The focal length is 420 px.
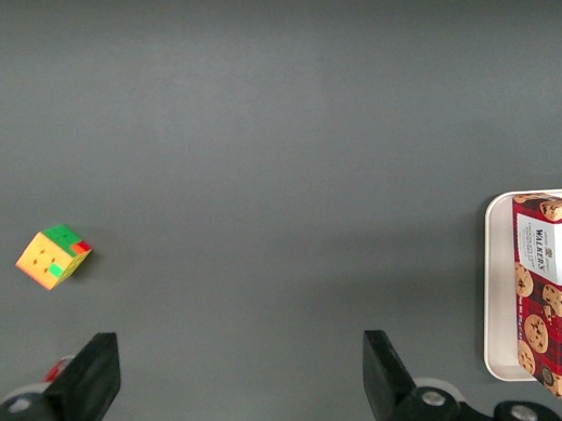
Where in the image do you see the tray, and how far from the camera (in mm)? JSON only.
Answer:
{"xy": [498, 290], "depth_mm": 582}

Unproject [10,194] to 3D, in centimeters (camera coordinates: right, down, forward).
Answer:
(-38.5, -2.3, 58.1)

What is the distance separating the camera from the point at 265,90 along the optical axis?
0.548m

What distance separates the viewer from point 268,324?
60.2 cm

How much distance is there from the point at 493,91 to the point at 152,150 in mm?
455

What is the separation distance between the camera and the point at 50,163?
22.54 inches

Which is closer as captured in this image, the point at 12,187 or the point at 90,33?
the point at 90,33

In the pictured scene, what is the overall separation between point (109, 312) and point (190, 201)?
0.205 m

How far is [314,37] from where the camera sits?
53.5cm

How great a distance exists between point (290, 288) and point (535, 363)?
12.89 inches

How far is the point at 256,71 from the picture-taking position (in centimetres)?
54.4

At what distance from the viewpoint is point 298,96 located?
1.799 ft

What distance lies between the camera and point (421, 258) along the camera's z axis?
0.580 meters

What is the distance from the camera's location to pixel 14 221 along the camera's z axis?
23.13 inches

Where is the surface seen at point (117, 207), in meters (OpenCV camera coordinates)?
(-0.229, -0.005, 0.580)

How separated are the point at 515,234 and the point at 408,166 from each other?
0.552 ft

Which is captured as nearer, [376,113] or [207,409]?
[376,113]
